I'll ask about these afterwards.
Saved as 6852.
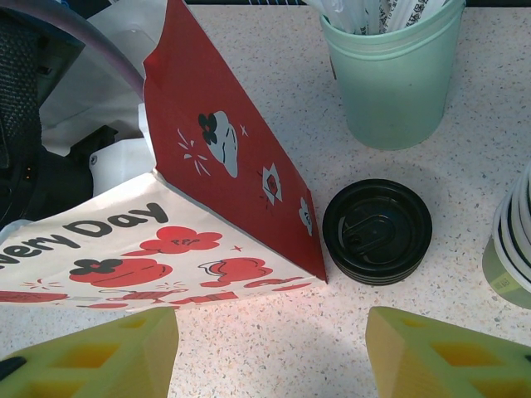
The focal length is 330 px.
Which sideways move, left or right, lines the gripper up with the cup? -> right
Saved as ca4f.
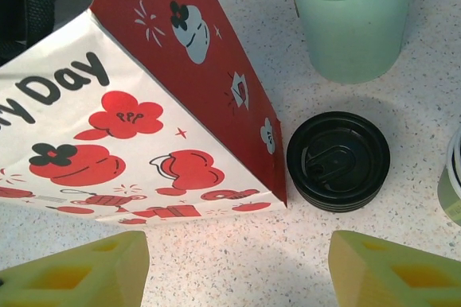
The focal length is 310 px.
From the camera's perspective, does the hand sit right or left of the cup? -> left
